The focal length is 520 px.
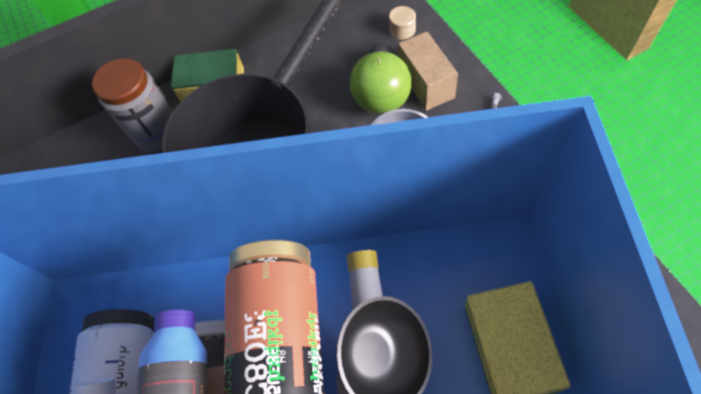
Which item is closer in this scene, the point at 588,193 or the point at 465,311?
the point at 588,193

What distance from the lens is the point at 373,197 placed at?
0.540 meters

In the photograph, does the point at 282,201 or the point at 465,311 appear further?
the point at 465,311

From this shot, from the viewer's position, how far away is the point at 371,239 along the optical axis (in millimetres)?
630

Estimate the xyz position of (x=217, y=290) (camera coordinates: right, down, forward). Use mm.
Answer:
(-155, 109, 620)

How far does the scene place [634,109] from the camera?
1745 millimetres

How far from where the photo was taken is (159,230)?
1.827 ft

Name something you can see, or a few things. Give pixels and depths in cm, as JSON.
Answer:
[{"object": "jar", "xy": [272, 337], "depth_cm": 37.7}, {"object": "bowl", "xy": [384, 355], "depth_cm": 45.6}, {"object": "sponge", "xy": [515, 344], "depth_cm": 52.0}]

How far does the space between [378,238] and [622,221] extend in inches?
11.70

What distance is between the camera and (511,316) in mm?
533

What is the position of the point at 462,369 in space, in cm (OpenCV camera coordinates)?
(11.9, 18.3, 55.2)

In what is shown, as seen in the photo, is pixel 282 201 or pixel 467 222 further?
pixel 467 222

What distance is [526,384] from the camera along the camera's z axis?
50.2cm

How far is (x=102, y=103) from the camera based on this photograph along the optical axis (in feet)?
2.100

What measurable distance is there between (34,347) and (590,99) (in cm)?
62.9

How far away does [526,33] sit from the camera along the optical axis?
1942 millimetres

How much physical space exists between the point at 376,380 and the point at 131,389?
0.248 metres

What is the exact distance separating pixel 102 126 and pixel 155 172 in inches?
14.00
